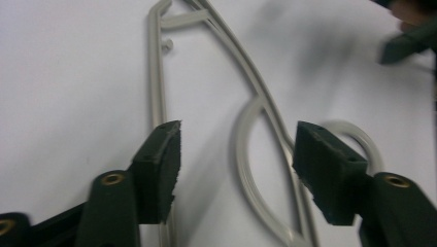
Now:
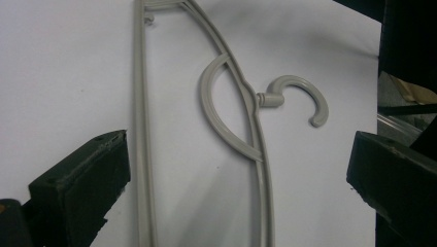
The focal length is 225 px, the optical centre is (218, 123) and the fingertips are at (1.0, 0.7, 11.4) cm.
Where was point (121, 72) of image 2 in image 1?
[135, 127]
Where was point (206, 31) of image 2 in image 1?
[237, 61]
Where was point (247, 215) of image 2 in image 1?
out of view
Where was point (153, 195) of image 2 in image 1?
out of view
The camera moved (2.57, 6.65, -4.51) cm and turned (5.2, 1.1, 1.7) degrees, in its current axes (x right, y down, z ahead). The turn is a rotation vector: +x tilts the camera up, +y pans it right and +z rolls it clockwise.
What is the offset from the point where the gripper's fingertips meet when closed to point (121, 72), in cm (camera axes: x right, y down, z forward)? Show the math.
Same point in image 1: (135, 127)
Lens distortion: small
Corrected for the turn = (135, 127) rotated by (-5.2, -1.1, -1.7) degrees = (130, 150)
Disparity in y = 150 - 72 = 78 px
Pixels from centre = 150 - 123 = 27 px
Depth = (focal length * move down - pixels from centre * move ahead) / disparity = (225 * 6.65 - 27 * (-4.51)) / 78 = (1496.25 - (-121.77)) / 78 = 1618.02 / 78 = 20.7 cm
Right of the camera: about -9.1 cm
Down from the camera: about -4.8 cm
From the fingertips = (right, down, depth) - fingertips = (-9.1, -4.8, 20.7) - (1.0, 0.7, 11.4) = (-10.1, -5.5, 9.3) cm
Between the fingers? no
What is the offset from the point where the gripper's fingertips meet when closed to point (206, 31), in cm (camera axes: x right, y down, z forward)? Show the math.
Same point in image 1: (237, 61)
Lens distortion: small
Corrected for the turn = (237, 61) rotated by (-5.2, -1.1, -1.7) degrees = (231, 82)
Disparity in y = 82 - 31 = 51 px
Pixels from centre = 82 - 123 = -41 px
Depth = (focal length * move down - pixels from centre * move ahead) / disparity = (225 * 6.65 - (-41) * (-4.51)) / 51 = (1496.25 - 184.91) / 51 = 1311.34 / 51 = 25.7 cm
Right of the camera = (x - centre x) * depth / focal length = (206 - 218) * 25.7 / 225 = -1.4 cm
Down from the camera = (y - centre y) * depth / focal length = (31 - 123) * 25.7 / 225 = -10.5 cm
From the fingertips = (right, down, depth) - fingertips = (-1.4, -10.5, 25.7) - (1.0, 0.7, 11.4) = (-2.4, -11.2, 14.3) cm
Between the fingers? no
